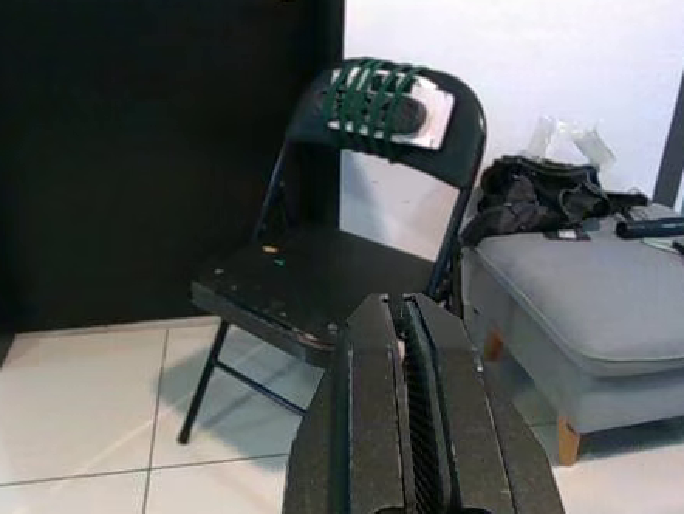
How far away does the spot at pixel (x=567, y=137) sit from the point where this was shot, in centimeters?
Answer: The camera is 127.9 cm from the spot at pixel (x=567, y=137).
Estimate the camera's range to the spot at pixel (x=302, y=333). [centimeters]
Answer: 91.3 cm, roughly.
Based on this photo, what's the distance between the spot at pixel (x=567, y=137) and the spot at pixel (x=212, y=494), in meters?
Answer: Straight line: 0.975 m.
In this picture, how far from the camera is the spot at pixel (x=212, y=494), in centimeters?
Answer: Depth: 110.1 cm.
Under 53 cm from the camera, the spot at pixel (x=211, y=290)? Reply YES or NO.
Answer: NO
